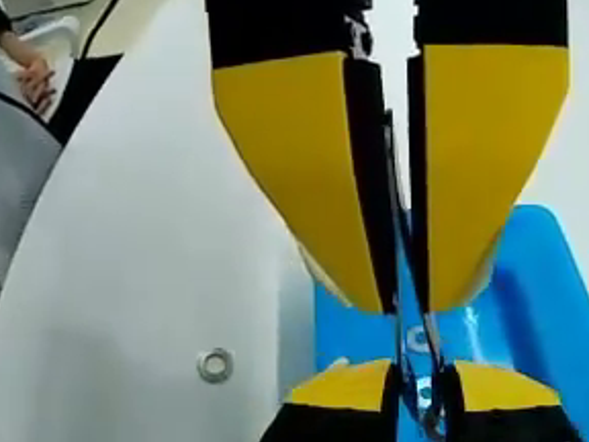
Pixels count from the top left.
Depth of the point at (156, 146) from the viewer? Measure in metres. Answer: 0.339
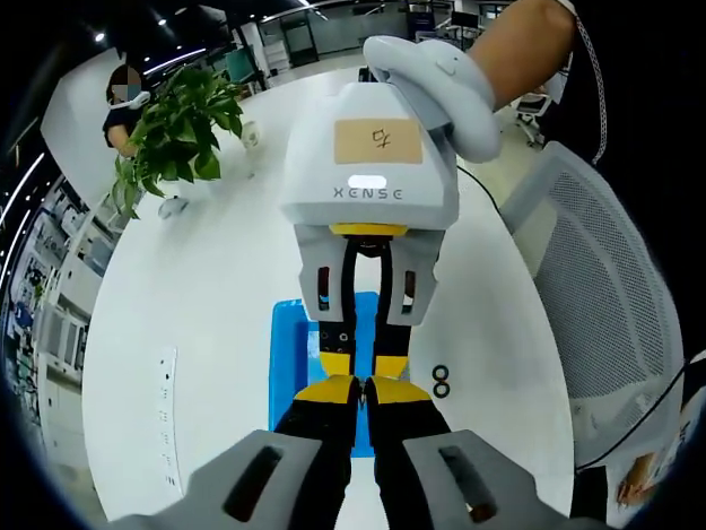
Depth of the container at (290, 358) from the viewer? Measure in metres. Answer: 0.261
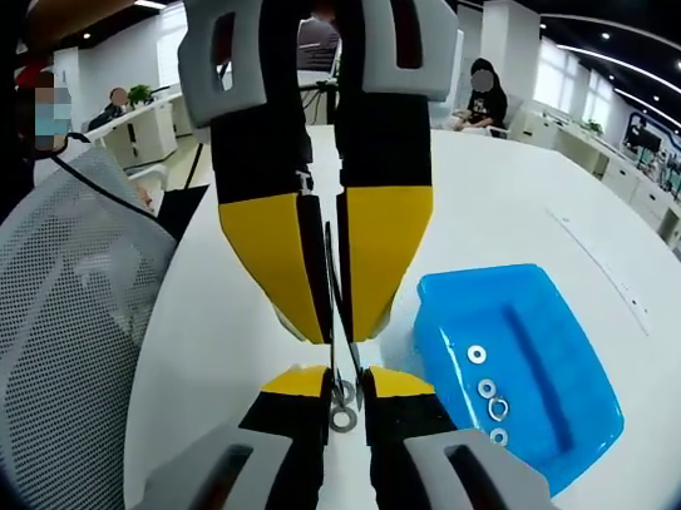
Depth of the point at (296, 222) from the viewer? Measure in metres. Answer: 0.062
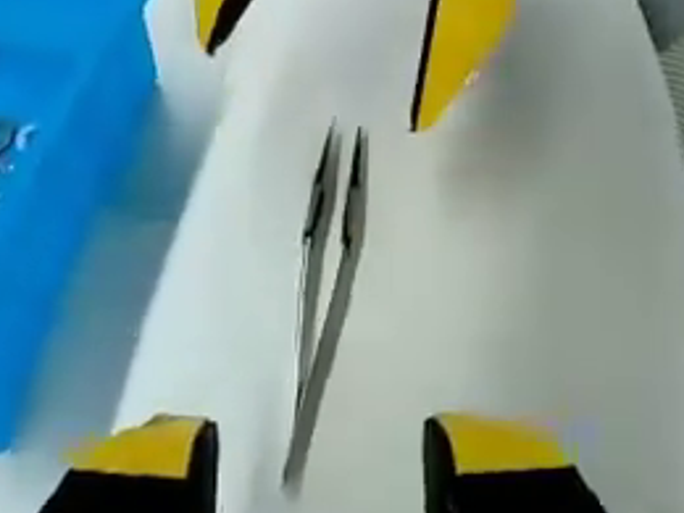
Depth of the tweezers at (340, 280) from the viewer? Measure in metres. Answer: 0.177
